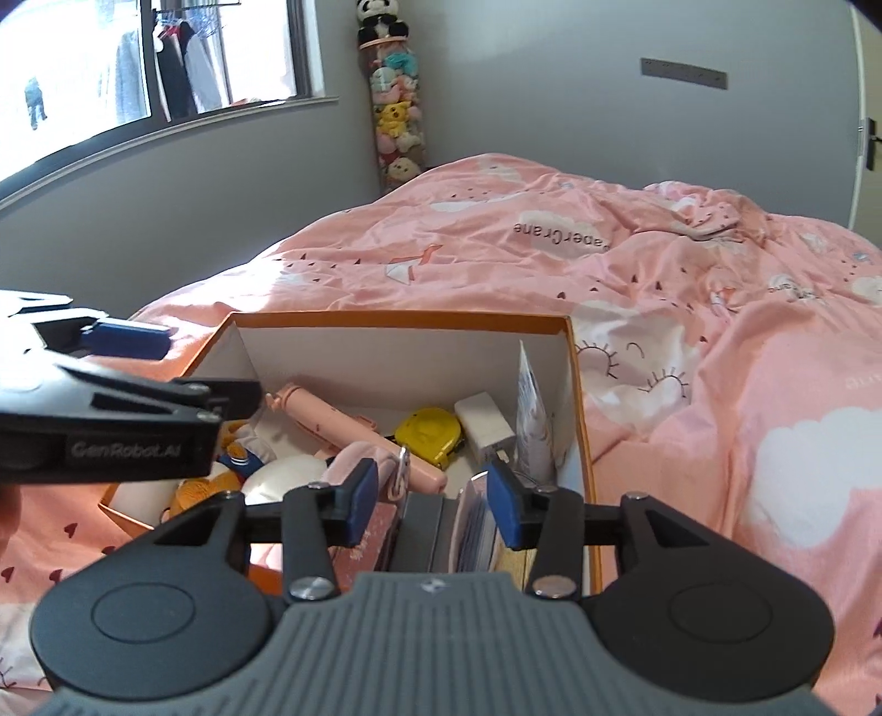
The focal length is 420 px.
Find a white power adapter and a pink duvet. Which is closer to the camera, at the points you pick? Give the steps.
White power adapter: pixel (488, 431), depth ≈ 33.2 cm
Pink duvet: pixel (711, 364), depth ≈ 36.9 cm
Comparison: 33.2 < 36.9
Closer to the camera: white power adapter
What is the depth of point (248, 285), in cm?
51.9
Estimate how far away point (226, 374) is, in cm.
34.9
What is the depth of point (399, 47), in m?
1.714
